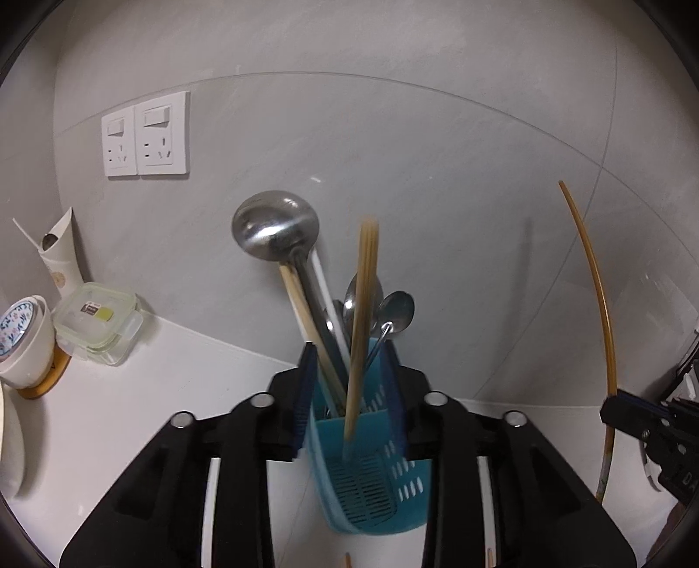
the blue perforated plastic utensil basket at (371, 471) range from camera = 22.6 cm
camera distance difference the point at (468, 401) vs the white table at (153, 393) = 6.3 cm
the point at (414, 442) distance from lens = 6.5 cm
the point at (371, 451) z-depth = 23.3 cm
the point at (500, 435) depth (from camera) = 6.1 cm
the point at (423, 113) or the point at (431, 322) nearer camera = the point at (423, 113)
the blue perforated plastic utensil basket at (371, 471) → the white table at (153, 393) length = 28.8 cm
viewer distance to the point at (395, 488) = 20.6 cm
